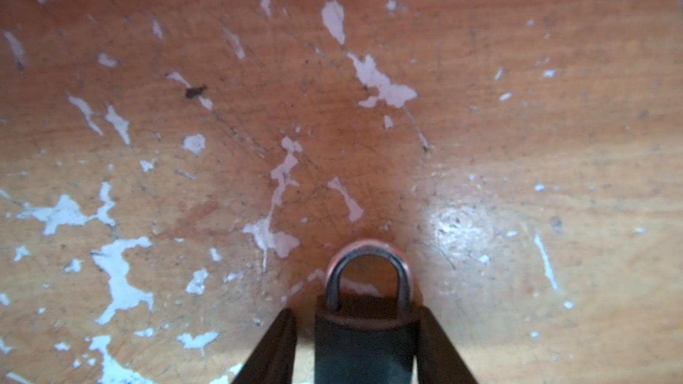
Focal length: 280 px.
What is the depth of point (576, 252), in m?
0.09
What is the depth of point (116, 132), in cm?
8.2
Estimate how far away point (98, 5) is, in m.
0.07
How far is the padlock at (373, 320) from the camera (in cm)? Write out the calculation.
True size ≈ 3.1 cm
Edge pixels: (315, 317), (418, 323)
Size in the image = sqrt((418 - 315)^2 + (323 - 317)^2) = 103 px
Distance = focal length * true size / size in the image = 280 * 3.1 / 103 = 8.4 cm
